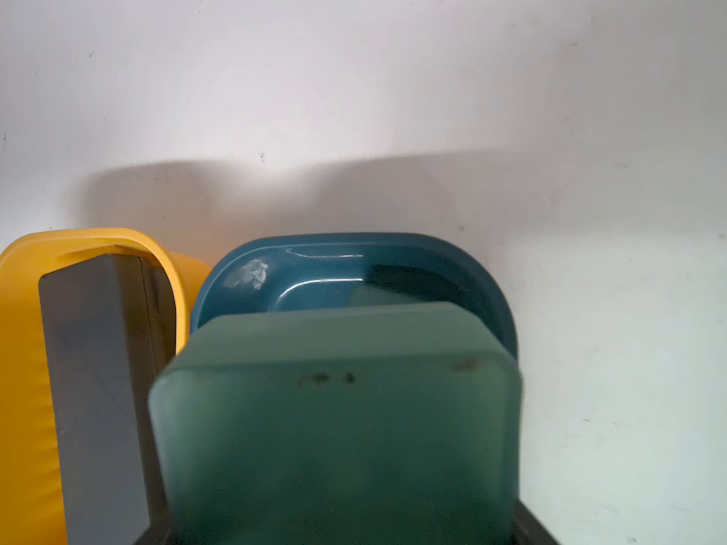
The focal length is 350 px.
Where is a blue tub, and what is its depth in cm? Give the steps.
Pixel: (330, 245)
Edge pixels: (209, 275), (505, 299)
Size in pixels = sqrt((505 - 209)**2 + (299 - 275)**2) = 297 px
Real size ~ 14.4 cm
Distance from the camera = focal length * real size / size in pixels = 350 * 14.4 / 297 = 17.0 cm
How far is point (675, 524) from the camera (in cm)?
18.7
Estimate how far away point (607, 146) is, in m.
0.199
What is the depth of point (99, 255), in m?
0.212
